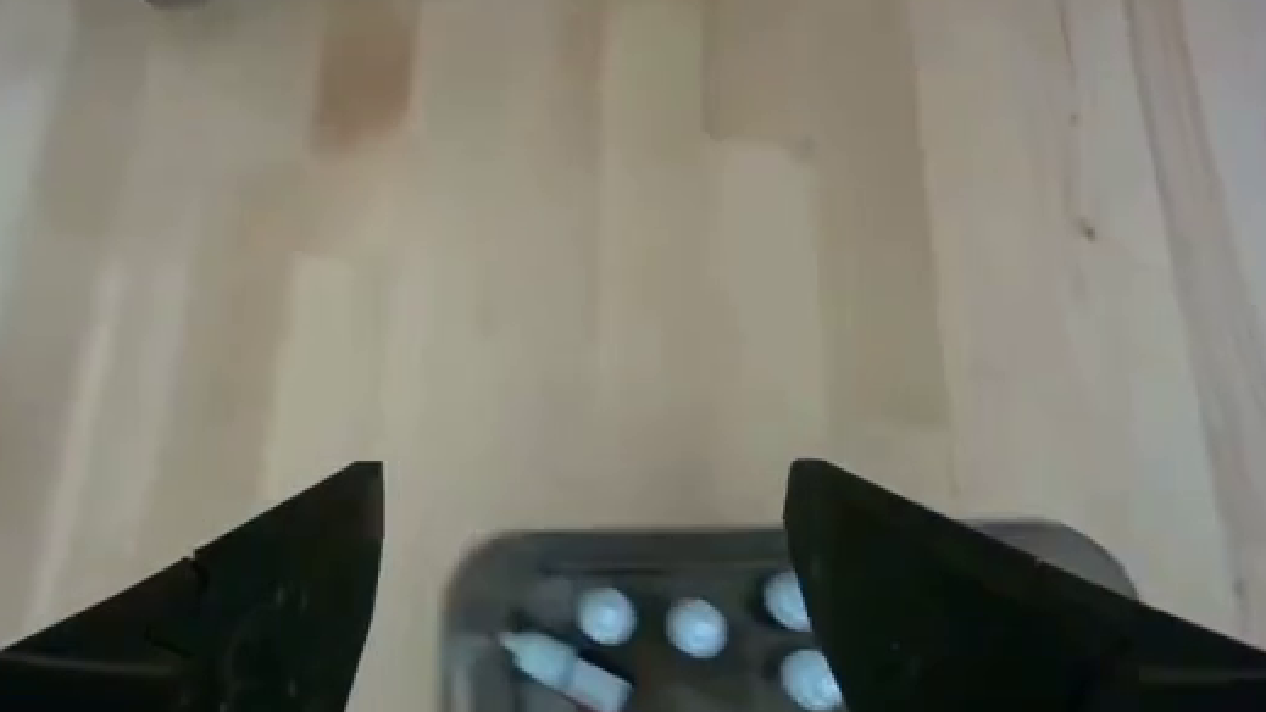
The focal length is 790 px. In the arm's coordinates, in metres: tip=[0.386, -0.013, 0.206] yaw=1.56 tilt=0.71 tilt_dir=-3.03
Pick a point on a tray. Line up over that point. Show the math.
Tray: at (491, 583)
Going straight down, the gripper lands at: (606, 593)
Gap right in the image ~ -0.046 m
Gap up in the image ~ 0.006 m
Image right, in the arm's axes = (cos(yaw), sin(yaw)) = (cos(1.56), sin(1.56)) = (0.011, 1.000)
Image up, in the arm's axes = (-sin(yaw), cos(yaw)) = (-1.000, 0.011)
Move = gap right * image right + gap up * image up = -0.046 * (0.011, 1.000) + 0.006 * (-1.000, 0.011) = (-0.007, -0.046) m
New position = tip + move = (0.386, -0.013) + (-0.007, -0.046) = (0.379, -0.059) m
Distance to move = sqrt((-0.007)**2 + (-0.046)**2) = 0.047 m
Lined up before moving (within 0.02 m)? 0.047 >= 0.02, so no
